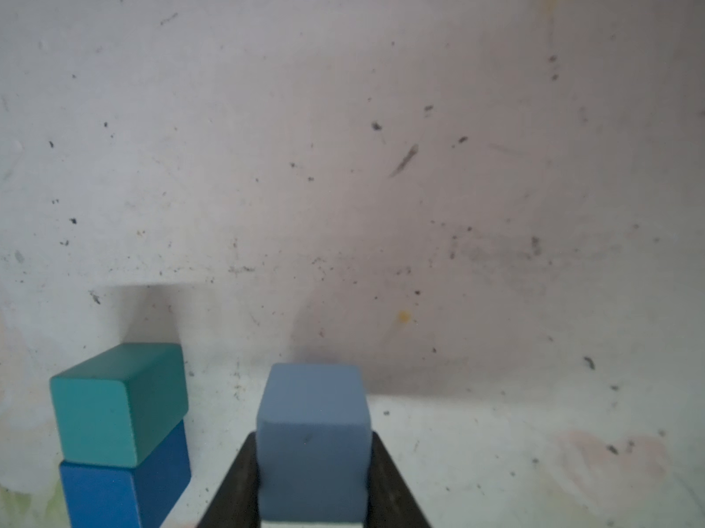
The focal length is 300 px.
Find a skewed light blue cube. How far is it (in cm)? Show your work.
Location: (313, 419)
Endpoints: (257, 442), (370, 443)
Size in the image = √((370 - 257)² + (443 - 442)²) = 113 px
True size ≈ 2.9 cm
Distance = focal length × true size / size in the image = 300 × 2.9 / 113 = 7.7 cm
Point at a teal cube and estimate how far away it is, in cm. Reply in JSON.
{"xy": [119, 397], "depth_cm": 9.5}
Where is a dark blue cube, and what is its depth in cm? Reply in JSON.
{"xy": [113, 497], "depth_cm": 10.2}
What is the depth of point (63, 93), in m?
0.11
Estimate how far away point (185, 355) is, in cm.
12.3
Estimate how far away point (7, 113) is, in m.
0.12
